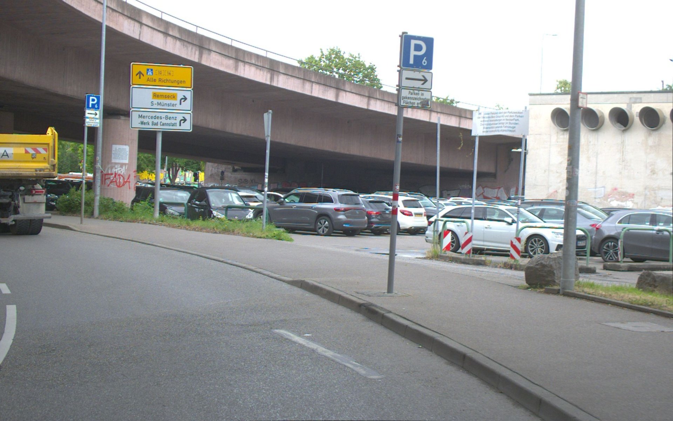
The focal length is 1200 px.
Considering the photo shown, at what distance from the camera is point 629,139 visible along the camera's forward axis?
56746mm

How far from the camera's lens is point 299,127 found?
66899 mm

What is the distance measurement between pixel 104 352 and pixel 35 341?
3.74ft

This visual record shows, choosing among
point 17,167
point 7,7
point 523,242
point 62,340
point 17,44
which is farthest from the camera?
point 17,44

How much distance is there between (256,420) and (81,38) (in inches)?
1670

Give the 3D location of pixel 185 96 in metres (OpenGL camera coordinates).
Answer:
(-4.70, 3.44, -37.83)

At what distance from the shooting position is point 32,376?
968cm

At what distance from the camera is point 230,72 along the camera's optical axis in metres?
54.9

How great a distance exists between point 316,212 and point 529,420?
3562cm

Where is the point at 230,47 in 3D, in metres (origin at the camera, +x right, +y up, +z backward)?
(-4.71, 7.16, -54.61)

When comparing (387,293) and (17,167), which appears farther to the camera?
(17,167)

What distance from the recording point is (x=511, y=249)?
3316 cm

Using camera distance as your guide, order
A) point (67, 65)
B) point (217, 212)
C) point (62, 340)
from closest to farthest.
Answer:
point (62, 340) < point (217, 212) < point (67, 65)

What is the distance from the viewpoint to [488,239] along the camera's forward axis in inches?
1321

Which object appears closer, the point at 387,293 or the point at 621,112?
the point at 387,293

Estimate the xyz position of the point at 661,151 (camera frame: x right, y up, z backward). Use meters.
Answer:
(15.21, 2.54, -55.74)

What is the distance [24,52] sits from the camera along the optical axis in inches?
1855

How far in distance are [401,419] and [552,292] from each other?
8.69 metres

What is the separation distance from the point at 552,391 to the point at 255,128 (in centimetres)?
5604

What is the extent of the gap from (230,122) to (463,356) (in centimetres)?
5262

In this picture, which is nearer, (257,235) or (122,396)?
(122,396)

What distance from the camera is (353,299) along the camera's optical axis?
14698 millimetres

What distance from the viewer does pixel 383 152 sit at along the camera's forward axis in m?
73.3
